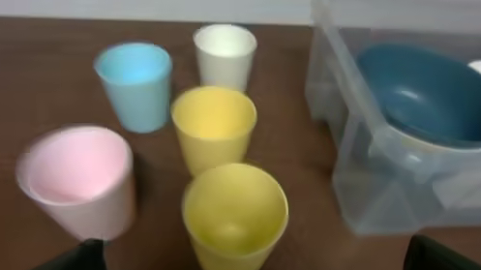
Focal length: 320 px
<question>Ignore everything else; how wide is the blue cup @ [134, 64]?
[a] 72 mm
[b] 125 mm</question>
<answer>[a] 72 mm</answer>
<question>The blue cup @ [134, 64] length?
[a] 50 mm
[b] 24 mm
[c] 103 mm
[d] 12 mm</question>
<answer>[c] 103 mm</answer>
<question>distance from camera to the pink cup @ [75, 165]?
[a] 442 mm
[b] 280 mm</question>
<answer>[b] 280 mm</answer>
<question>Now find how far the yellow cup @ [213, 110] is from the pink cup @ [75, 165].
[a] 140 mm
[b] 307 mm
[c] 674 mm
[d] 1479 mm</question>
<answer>[a] 140 mm</answer>
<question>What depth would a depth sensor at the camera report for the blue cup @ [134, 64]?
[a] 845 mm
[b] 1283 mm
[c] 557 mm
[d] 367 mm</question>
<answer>[d] 367 mm</answer>
